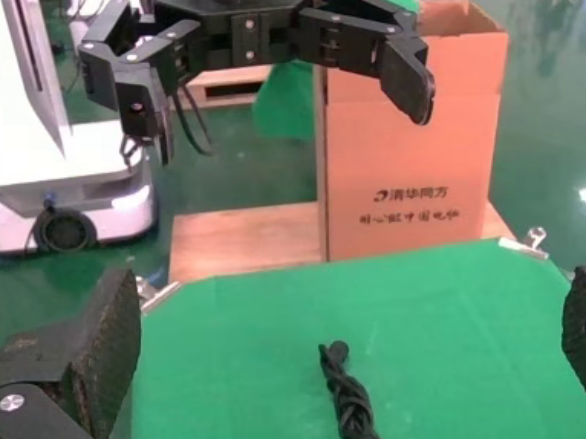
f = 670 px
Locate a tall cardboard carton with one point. 412,141
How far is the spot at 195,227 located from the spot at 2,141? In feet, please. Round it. ~2 feet
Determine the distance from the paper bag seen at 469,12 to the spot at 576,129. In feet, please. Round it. I can't see the paper bag here.
